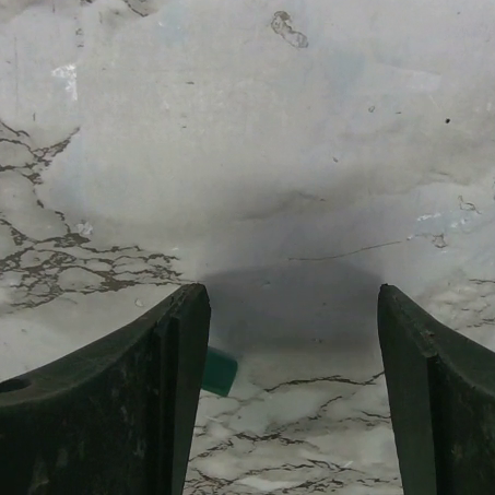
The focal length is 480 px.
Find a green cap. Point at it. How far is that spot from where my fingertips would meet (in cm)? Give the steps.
Where the fingertips would meet: at (291, 296), depth ≈ 14.9 cm
Green cap: at (219, 372), depth ≈ 16.1 cm
Ahead = object depth - fingertip depth = 16.1 - 14.9 = 1.2 cm
Right of the fingertips ≈ -2.5 cm
Down from the fingertips ≈ 2.7 cm
Distance = √(ahead² + right² + down²) = √(1.2² + (-2.5)² + 2.7²) = 3.9 cm
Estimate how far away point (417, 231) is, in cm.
14.8
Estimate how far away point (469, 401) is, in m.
0.06
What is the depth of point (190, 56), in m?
0.14
